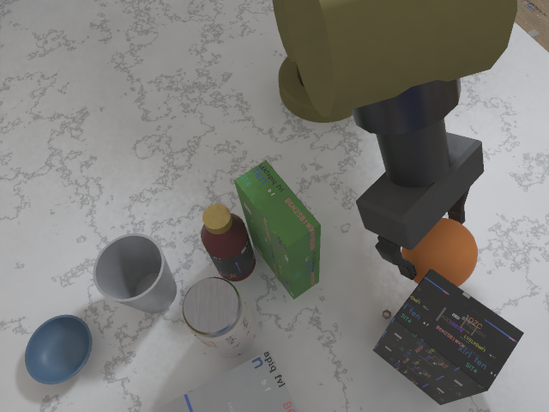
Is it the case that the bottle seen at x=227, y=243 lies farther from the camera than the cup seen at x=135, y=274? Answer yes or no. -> no
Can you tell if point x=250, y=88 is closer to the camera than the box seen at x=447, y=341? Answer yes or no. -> no
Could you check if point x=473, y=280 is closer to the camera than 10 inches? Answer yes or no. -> no
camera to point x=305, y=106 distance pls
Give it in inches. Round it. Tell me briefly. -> Roughly 26 inches from the viewpoint.
